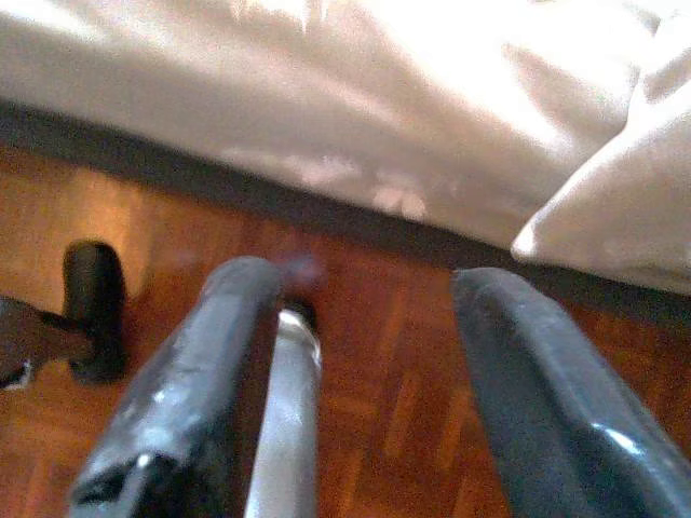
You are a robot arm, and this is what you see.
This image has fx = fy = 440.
1. Compute the depth of the spot at (537, 203) in camera coordinates.
26.2 cm
2. I need the depth offset of the spot at (114, 267) relative to the spot at (421, 105), please.
42.8 cm
3. What's the depth of the spot at (274, 229) in this frame?
66.4 cm
